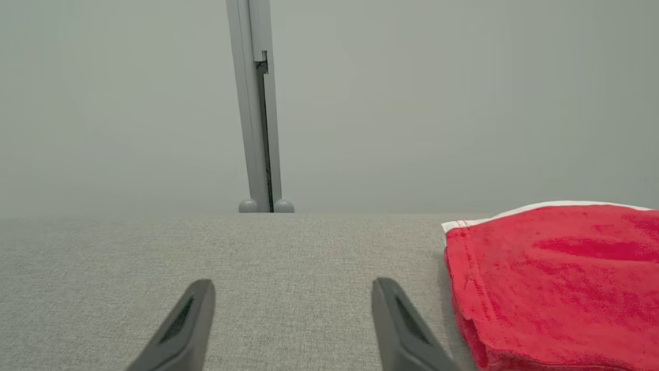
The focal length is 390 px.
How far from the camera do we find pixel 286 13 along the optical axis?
0.68m

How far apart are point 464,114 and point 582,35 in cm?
20.1

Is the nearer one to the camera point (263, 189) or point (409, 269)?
point (409, 269)

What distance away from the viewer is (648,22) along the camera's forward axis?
2.227ft

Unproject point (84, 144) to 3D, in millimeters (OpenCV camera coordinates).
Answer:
(-492, -85, 753)

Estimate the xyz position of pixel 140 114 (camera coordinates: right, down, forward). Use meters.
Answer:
(-0.359, -0.135, 0.734)

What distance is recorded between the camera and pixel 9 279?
291mm

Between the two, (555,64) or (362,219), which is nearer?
(362,219)

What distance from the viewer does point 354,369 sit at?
0.21 meters

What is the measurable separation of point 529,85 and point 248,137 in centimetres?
48.9

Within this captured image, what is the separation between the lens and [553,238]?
25.6 centimetres

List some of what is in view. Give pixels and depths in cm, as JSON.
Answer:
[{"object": "garment", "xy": [616, 310], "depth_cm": 20.7}]

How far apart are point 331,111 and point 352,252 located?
1.406 ft

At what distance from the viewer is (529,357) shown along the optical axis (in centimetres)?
18.4

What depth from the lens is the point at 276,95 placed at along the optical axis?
0.72 meters

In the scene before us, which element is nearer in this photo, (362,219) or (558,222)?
(558,222)

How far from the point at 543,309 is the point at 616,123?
2.169 feet

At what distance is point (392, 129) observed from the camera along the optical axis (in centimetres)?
74.0
